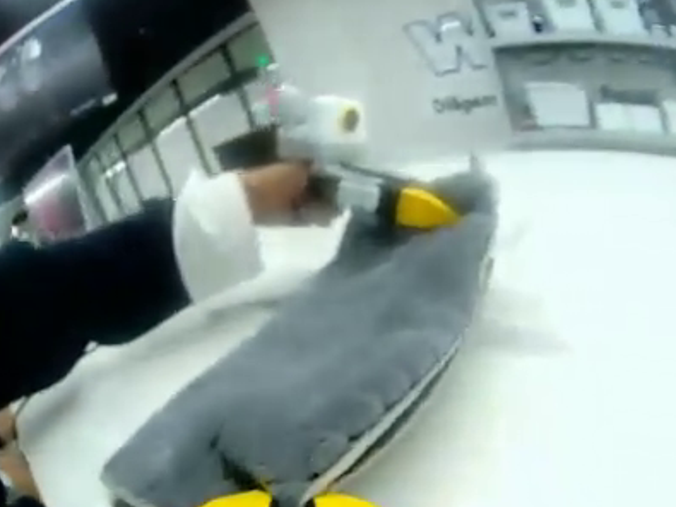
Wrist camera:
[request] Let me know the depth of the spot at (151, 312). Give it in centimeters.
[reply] 32.0 centimeters.
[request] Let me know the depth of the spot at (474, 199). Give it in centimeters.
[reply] 27.6 centimeters.
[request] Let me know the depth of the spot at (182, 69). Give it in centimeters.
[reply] 383.1 centimeters.
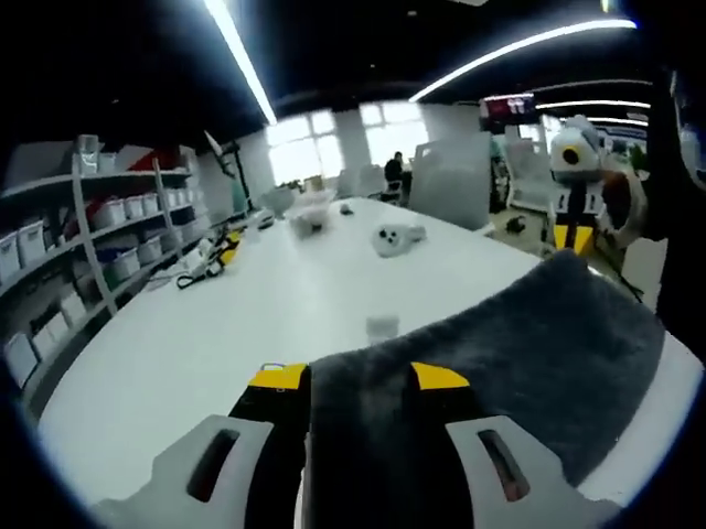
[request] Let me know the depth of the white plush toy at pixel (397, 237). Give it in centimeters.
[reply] 45.1 centimeters.
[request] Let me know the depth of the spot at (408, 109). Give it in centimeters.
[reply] 516.8 centimeters.
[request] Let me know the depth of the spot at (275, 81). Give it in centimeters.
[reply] 300.4 centimeters.
